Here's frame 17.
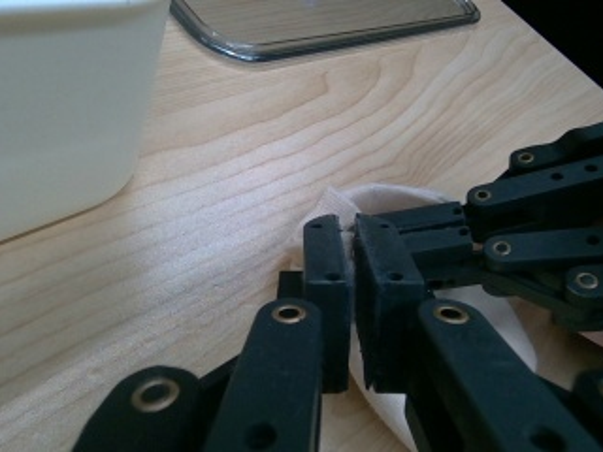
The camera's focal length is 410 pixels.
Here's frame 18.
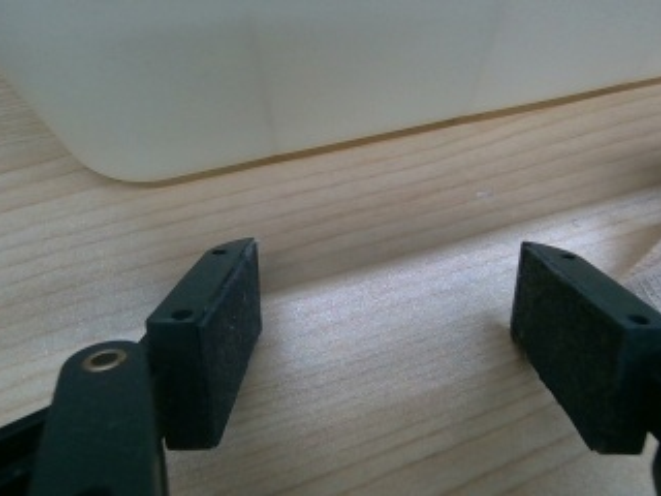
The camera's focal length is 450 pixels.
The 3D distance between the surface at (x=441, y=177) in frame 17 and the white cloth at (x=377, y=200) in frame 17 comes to 0.080 metres.
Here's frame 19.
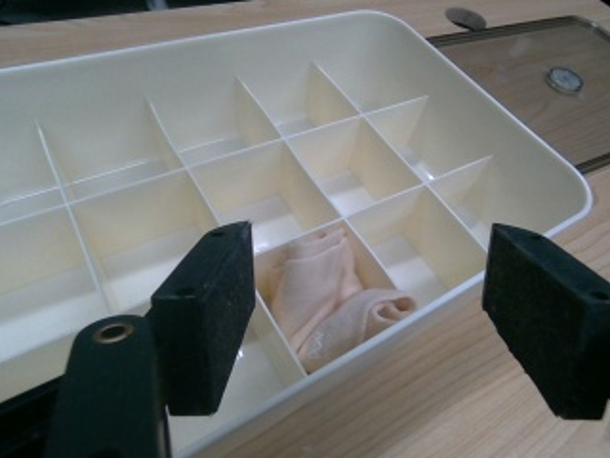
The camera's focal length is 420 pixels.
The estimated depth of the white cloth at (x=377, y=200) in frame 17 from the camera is 0.158 metres.
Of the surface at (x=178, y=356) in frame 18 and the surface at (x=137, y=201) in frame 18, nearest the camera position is the surface at (x=178, y=356) in frame 18.
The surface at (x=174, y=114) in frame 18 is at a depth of 0.105 metres.
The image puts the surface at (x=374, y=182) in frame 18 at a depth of 0.129 metres.
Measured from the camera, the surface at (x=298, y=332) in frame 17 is 0.066 metres away.
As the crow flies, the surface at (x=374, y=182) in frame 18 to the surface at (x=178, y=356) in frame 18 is 0.080 metres.
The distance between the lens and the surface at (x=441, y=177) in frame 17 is 0.221 metres.
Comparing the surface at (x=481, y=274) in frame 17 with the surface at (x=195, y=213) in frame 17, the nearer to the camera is the surface at (x=481, y=274) in frame 17.
